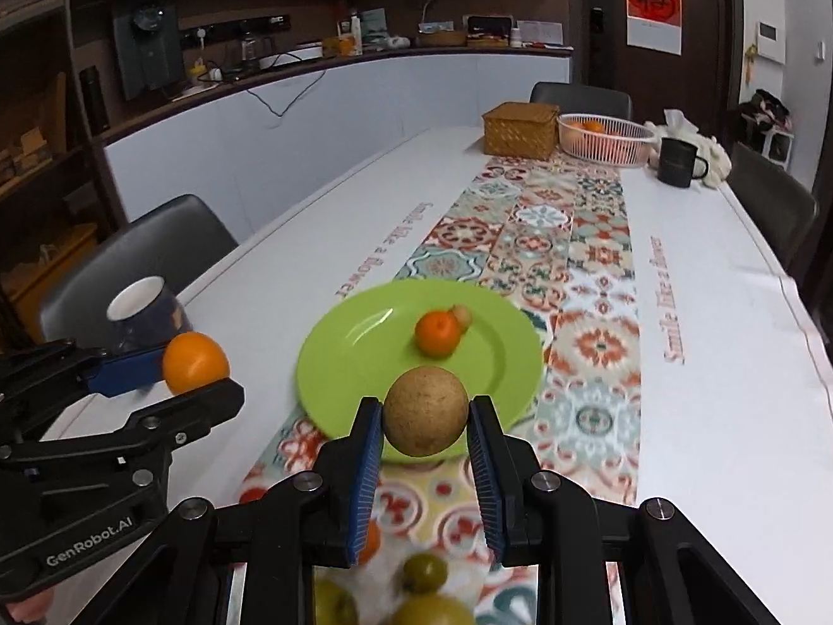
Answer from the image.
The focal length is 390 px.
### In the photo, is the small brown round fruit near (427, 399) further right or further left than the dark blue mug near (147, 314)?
right

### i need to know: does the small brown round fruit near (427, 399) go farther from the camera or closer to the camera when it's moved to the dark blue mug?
farther

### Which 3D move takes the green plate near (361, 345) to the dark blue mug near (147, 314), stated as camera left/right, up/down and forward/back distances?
left 8.6 inches, then up 1.2 inches, then back 2.0 inches

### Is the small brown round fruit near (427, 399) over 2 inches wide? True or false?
false

